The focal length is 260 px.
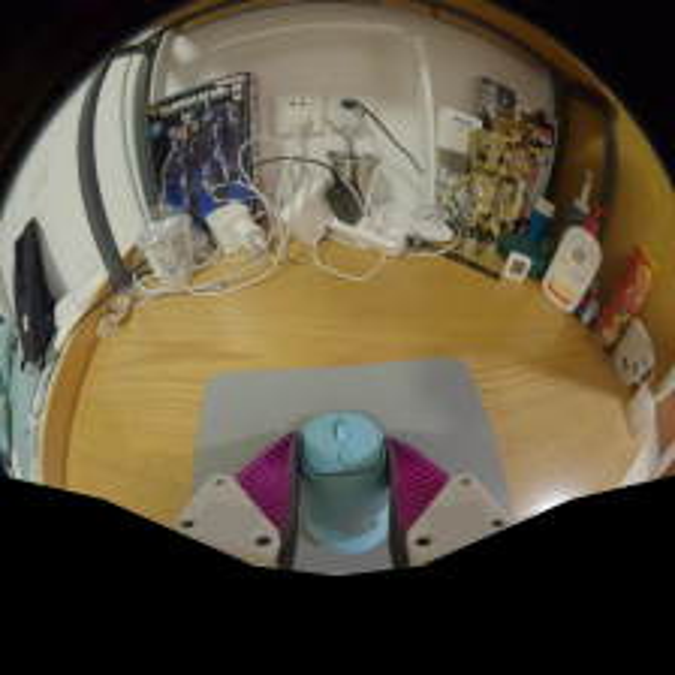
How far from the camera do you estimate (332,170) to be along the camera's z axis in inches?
12.83

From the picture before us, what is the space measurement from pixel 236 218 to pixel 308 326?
24.1 cm

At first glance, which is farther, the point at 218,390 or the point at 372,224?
the point at 372,224

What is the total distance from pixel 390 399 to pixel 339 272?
8.36 inches

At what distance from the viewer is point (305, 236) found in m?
0.402

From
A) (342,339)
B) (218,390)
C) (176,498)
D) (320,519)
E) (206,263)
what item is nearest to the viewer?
(320,519)

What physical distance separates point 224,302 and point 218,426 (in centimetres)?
18.0

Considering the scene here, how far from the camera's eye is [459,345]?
30.3cm

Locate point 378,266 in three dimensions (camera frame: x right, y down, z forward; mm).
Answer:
(62, -109, 397)

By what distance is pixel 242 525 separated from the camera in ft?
0.221

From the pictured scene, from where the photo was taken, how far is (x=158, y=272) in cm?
35.8

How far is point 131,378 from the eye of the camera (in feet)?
0.826

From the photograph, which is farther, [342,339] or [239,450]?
[342,339]

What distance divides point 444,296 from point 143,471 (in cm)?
44.0

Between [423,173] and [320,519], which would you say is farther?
[423,173]

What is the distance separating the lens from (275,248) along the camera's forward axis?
16.79 inches

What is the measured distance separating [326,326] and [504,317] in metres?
0.265

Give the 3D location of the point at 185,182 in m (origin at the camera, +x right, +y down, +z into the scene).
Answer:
(-0.286, -0.289, 0.367)

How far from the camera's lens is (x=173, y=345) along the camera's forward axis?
28.8 cm

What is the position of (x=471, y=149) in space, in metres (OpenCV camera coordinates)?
(0.252, -0.353, 0.349)

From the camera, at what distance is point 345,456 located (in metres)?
0.133

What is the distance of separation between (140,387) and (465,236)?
1.860ft

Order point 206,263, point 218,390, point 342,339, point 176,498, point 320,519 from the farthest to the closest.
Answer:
point 206,263 > point 342,339 > point 218,390 > point 176,498 > point 320,519
